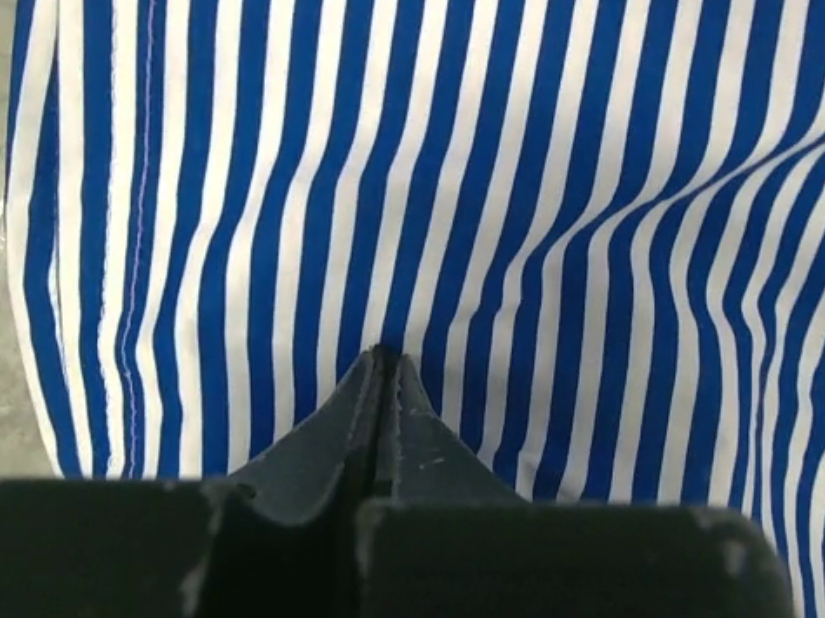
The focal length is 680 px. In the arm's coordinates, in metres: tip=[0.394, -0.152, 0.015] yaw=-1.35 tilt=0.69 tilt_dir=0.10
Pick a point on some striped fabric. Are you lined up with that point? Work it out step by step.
Striped fabric: pixel (610, 140)
Going straight down, the gripper lands at: (387, 364)
Error right in the image ≈ 0.047 m
Error up in the image ≈ 0.050 m
Image right, in the arm's axes = (cos(yaw), sin(yaw)) = (cos(-1.35), sin(-1.35)) = (0.219, -0.976)
Image up, in the arm's axes = (-sin(yaw), cos(yaw)) = (0.976, 0.219)
Move = error right × image right + error up × image up = 0.047 × (0.219, -0.976) + 0.050 × (0.976, 0.219) = (0.059, -0.035) m
New position = tip + move = (0.394, -0.152) + (0.059, -0.035) = (0.453, -0.187) m
Distance to move = √(0.059² + (-0.035)²) = 0.069 m
Lined up (within 0.02 m)? 0.069 ≥ 0.02, so no
